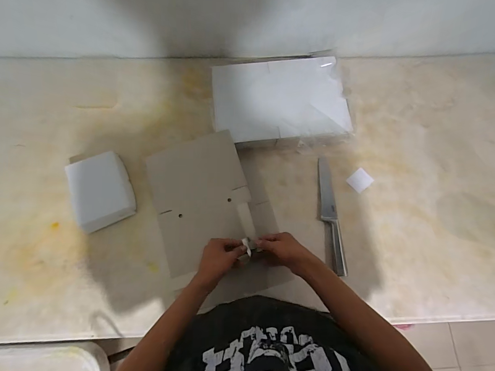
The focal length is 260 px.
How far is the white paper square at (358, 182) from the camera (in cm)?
69.2
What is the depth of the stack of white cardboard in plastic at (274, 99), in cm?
70.6
